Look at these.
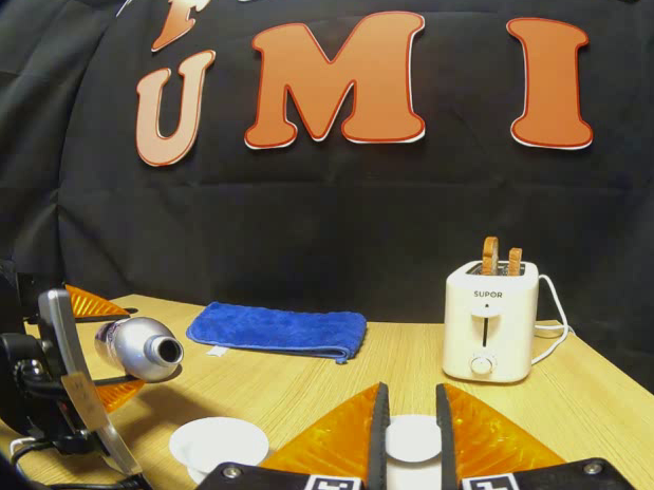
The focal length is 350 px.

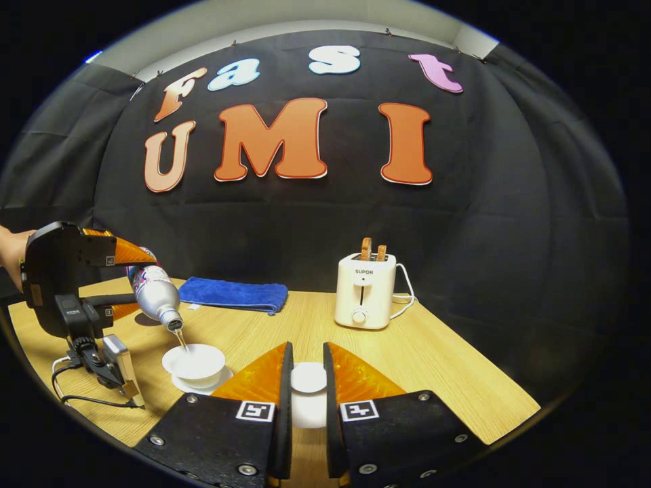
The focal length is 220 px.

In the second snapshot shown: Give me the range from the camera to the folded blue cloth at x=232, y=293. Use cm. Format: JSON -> {"estimate_cm": 58.1}
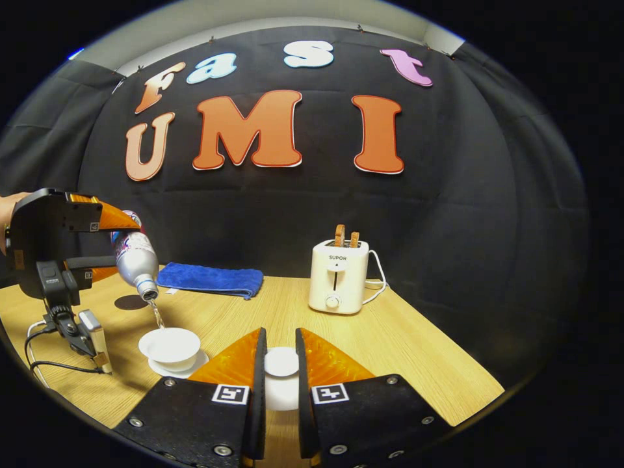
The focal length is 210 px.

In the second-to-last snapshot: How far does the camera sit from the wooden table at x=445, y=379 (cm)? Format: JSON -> {"estimate_cm": 23.0}
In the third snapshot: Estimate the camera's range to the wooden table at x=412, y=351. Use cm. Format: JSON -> {"estimate_cm": 27.3}
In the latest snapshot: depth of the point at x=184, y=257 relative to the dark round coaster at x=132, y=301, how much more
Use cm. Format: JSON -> {"estimate_cm": 32.1}
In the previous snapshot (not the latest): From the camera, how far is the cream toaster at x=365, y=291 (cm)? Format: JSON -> {"estimate_cm": 42.1}
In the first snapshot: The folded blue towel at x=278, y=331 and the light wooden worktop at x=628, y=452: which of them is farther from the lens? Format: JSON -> {"estimate": "folded blue towel"}
